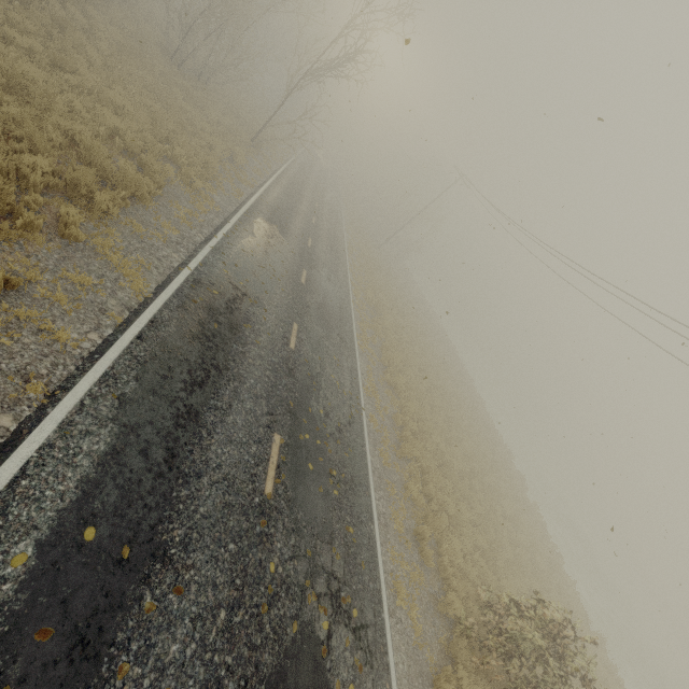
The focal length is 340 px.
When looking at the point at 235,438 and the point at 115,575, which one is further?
the point at 235,438

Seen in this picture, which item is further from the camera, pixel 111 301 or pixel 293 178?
pixel 293 178

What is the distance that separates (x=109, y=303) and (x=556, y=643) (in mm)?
12794

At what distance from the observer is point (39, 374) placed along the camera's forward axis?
5.05m

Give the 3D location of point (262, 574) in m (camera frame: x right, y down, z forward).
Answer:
(-1.33, 3.72, 5.58)

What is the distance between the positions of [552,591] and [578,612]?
76.4 inches

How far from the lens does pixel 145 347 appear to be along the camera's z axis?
660 cm

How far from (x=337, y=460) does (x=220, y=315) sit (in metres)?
4.89

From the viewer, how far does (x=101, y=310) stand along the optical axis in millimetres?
6527

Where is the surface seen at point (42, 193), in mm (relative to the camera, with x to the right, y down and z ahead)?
(-6252, -3132, 7133)

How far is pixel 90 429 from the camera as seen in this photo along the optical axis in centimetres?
498

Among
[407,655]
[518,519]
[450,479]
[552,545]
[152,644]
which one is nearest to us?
[152,644]

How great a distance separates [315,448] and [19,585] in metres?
5.77

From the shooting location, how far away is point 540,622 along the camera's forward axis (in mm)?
8633

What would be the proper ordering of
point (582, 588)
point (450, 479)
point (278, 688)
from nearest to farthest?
point (278, 688), point (450, 479), point (582, 588)

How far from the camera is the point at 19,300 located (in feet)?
18.0

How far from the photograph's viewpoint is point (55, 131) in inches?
323

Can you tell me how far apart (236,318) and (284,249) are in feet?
23.8

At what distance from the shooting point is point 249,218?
14.8 metres

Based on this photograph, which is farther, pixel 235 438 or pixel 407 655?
pixel 407 655

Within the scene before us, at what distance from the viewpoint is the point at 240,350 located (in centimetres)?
870

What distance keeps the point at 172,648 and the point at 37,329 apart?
4.94 metres
